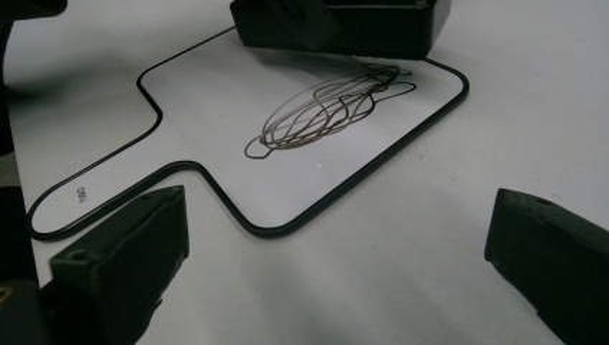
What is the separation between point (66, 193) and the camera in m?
0.183

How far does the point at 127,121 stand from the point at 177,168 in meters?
0.076

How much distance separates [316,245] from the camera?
144 millimetres

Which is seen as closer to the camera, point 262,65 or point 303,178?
point 303,178

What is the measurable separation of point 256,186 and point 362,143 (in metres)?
0.063

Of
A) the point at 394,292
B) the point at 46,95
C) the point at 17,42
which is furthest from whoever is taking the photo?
the point at 17,42

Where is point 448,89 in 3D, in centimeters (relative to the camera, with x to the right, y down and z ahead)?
(8.8, -5.0, 18.9)

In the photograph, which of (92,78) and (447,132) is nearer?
(447,132)

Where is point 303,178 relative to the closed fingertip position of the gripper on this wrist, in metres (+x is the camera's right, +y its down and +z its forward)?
(-0.009, -0.003, 0.052)

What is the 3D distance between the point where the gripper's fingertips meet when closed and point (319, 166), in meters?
0.057

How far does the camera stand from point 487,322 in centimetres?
11.4

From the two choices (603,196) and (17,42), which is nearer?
(603,196)

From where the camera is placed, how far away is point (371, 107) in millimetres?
190

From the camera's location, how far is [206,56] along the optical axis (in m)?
0.261

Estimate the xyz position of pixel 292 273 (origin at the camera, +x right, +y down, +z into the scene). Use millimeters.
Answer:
(-5, 45, 137)

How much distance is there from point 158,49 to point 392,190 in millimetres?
255

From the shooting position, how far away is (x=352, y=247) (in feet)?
0.461

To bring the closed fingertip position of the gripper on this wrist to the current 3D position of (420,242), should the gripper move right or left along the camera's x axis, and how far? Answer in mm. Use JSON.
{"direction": "right", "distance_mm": 42}

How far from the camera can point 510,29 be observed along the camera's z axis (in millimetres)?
224

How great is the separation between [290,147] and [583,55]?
0.193 meters

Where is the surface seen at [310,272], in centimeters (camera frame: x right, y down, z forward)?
(0.3, 4.4, 13.7)

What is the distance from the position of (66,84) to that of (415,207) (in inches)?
12.27

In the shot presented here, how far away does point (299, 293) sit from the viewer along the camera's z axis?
0.132 m

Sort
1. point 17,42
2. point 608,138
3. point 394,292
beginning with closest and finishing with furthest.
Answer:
point 394,292 → point 608,138 → point 17,42

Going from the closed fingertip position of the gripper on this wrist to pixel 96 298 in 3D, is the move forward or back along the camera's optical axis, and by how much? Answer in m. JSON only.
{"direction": "back", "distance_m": 0.059}

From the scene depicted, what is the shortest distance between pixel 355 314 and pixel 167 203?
88 mm

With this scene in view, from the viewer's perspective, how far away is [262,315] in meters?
0.129
